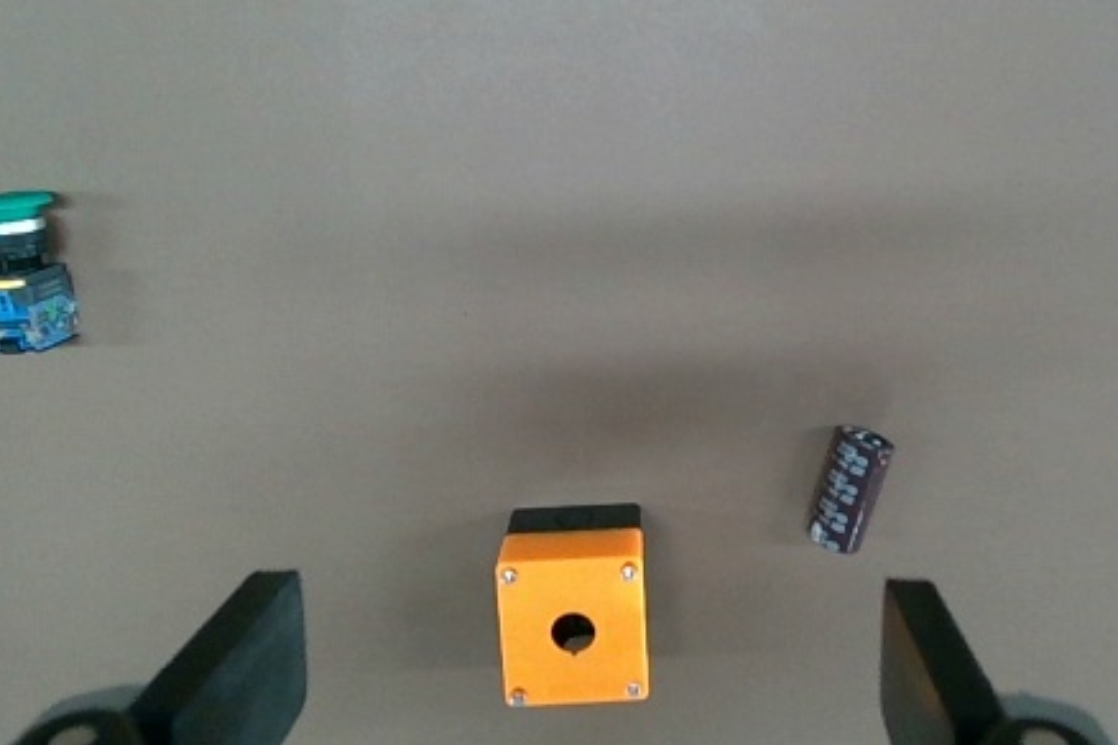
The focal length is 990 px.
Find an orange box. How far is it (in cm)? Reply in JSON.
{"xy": [573, 605], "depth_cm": 48.8}
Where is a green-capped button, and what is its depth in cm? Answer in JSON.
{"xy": [14, 269], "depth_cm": 47.9}
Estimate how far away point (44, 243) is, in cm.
50.5
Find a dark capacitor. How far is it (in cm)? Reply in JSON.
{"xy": [851, 483], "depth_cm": 52.3}
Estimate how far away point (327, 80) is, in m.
0.497
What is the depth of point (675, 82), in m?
0.504
